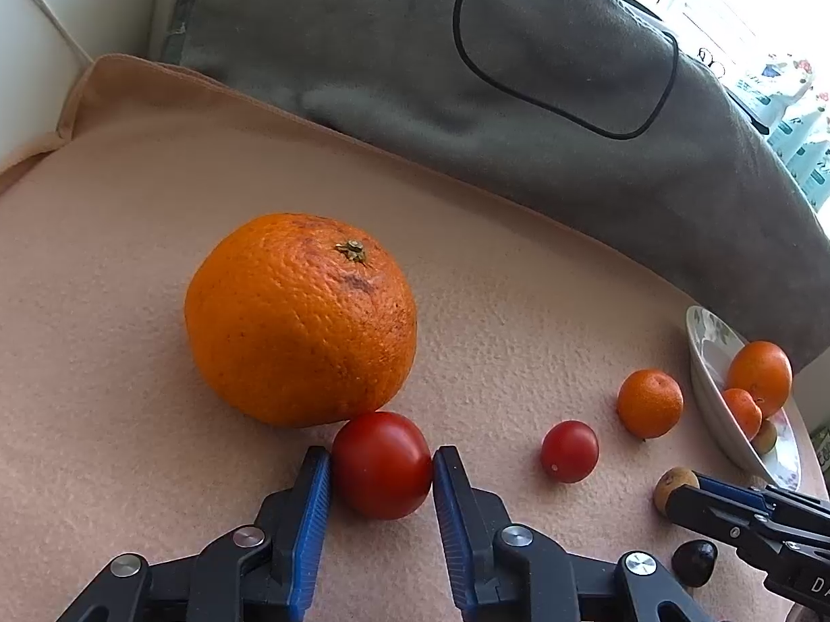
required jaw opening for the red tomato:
2.8 cm
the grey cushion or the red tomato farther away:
The grey cushion
